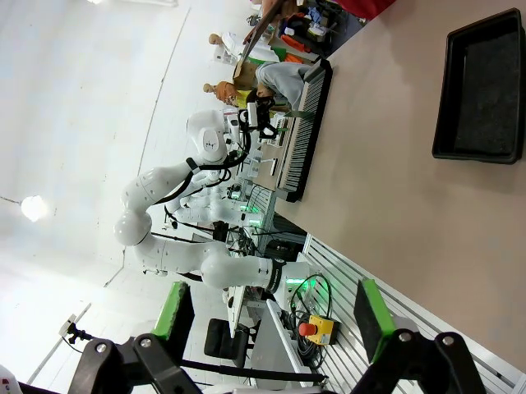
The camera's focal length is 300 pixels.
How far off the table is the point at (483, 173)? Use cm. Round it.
It's 0 centimetres up.
